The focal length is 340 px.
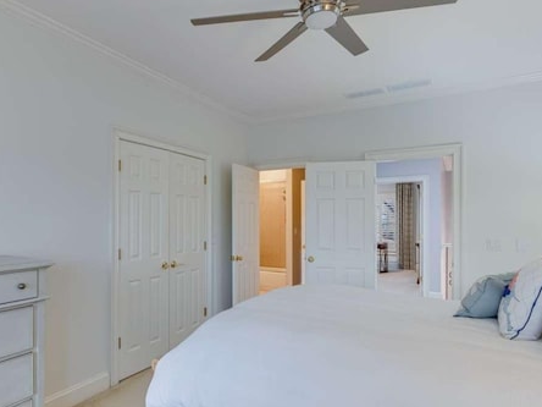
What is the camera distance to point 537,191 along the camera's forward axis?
338cm

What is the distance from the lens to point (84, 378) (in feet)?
8.00

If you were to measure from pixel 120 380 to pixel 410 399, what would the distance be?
2483 millimetres

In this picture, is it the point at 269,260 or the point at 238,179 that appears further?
the point at 269,260

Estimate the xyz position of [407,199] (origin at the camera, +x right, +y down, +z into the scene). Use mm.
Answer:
(3644, -71, 9651)

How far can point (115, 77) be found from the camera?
2824 mm

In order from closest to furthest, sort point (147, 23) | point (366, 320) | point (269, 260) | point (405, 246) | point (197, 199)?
point (366, 320) → point (147, 23) → point (197, 199) → point (269, 260) → point (405, 246)

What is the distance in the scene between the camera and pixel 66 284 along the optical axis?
2.35 m

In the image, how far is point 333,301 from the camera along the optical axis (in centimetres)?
219

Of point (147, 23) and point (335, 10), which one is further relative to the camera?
point (147, 23)

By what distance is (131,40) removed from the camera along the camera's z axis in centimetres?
261

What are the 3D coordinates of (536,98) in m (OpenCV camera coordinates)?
(2.42, -0.95, 3.41)

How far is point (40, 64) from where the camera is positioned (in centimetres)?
228

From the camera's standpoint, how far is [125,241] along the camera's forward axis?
2815 mm

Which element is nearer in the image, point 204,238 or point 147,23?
point 147,23

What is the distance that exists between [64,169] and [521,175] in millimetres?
3960

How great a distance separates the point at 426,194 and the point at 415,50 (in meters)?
3.71

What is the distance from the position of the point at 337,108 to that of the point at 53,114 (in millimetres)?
2978

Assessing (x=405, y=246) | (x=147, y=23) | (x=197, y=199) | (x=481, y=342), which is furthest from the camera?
(x=405, y=246)

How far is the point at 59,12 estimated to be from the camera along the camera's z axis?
2.23 metres

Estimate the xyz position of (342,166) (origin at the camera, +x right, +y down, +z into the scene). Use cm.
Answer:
(79, -41, 401)

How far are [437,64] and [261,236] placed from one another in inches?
189

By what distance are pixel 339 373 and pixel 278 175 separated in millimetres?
5672
